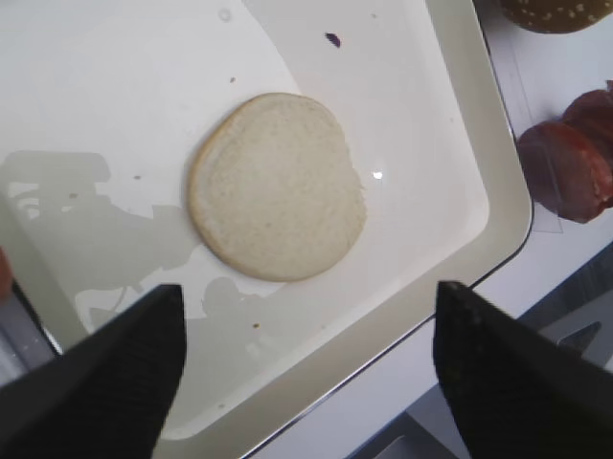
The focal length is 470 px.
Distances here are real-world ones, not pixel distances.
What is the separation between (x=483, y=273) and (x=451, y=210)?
41 millimetres

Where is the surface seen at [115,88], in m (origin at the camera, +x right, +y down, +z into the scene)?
(-0.081, -0.050, 0.199)

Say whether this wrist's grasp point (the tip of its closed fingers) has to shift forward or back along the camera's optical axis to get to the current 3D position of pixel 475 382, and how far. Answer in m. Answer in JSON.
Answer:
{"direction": "back", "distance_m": 0.025}

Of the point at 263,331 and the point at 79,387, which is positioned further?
the point at 263,331

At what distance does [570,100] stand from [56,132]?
0.32 m

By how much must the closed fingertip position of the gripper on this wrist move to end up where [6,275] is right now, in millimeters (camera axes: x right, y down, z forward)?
(-94, -7, 24)

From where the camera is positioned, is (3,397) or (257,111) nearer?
(3,397)

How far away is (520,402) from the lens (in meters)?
0.08

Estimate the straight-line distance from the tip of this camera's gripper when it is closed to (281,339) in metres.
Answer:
0.13

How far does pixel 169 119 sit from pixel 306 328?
126 millimetres

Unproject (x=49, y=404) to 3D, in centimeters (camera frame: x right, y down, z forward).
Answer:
(-3.6, 2.8, 6.6)

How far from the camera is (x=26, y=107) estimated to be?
18.5 cm

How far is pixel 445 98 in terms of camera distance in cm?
27.9

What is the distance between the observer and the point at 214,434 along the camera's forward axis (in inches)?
8.82

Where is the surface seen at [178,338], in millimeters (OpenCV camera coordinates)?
(-31, 32, 114)

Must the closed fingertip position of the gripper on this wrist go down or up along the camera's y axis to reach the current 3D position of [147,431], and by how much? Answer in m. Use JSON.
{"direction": "down", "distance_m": 0.018}

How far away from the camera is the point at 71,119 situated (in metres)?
0.19

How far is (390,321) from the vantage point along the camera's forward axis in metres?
0.26

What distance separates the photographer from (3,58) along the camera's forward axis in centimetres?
18.1

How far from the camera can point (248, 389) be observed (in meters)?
0.24

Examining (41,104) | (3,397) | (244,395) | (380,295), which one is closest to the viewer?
(3,397)

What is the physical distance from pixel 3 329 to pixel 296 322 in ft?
0.42

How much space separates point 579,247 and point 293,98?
253 millimetres

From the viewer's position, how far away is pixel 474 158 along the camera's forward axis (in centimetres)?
29.3

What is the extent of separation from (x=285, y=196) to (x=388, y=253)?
80mm

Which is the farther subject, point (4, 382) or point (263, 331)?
point (263, 331)

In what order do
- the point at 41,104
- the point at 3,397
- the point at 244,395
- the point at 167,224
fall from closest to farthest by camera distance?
the point at 3,397
the point at 41,104
the point at 167,224
the point at 244,395
